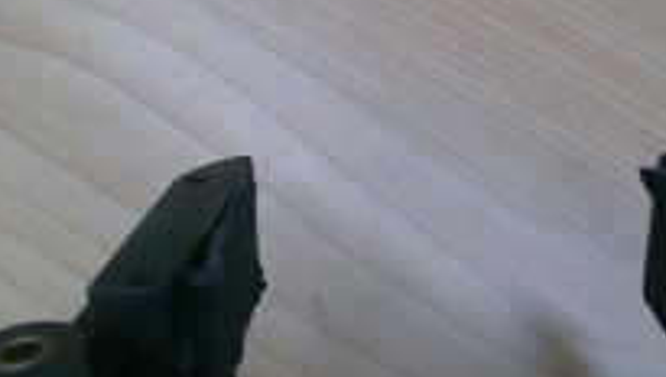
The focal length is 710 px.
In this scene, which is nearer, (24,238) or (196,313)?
(196,313)

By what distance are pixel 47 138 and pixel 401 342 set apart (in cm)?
7.9

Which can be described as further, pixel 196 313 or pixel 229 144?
pixel 229 144

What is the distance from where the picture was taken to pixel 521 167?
136mm

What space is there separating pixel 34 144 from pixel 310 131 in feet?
0.175

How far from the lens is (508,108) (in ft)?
0.466

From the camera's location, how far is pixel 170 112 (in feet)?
0.471

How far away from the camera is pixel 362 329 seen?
0.124m

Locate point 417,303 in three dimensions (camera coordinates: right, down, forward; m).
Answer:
(0.015, 0.020, 0.126)

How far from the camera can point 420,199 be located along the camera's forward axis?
13.4 cm

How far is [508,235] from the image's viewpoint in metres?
0.130

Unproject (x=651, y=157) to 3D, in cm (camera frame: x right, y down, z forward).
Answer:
(6.4, -0.6, 13.7)

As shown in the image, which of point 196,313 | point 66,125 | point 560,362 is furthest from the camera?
point 66,125

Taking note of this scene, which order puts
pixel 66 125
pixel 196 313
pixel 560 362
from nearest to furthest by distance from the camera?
pixel 196 313 < pixel 560 362 < pixel 66 125

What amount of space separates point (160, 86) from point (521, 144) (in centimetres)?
7.4

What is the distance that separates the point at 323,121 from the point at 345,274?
1.26 inches

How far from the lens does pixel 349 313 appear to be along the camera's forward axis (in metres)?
0.125

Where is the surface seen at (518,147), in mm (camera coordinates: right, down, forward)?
(37, -8, 138)

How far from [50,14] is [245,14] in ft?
0.136

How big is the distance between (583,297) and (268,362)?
5.7cm

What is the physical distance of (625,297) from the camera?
0.410ft

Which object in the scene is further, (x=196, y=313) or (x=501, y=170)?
(x=501, y=170)

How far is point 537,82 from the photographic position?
145 millimetres
